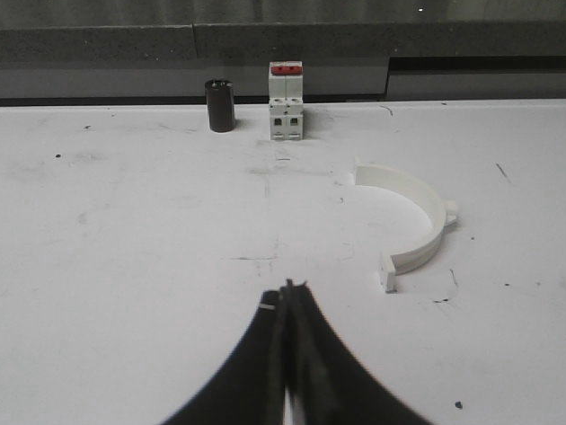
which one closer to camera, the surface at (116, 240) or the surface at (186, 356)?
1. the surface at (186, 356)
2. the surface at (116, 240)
1
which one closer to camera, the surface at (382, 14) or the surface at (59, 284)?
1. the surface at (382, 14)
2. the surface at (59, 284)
2
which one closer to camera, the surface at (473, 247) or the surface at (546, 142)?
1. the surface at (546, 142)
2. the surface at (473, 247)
2
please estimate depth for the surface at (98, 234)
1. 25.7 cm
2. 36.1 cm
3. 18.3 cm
2
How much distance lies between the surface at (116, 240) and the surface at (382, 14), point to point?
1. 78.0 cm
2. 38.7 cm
2
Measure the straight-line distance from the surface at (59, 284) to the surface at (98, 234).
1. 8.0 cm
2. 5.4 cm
2
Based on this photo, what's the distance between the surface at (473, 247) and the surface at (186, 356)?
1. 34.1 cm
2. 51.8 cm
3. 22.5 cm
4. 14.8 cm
3
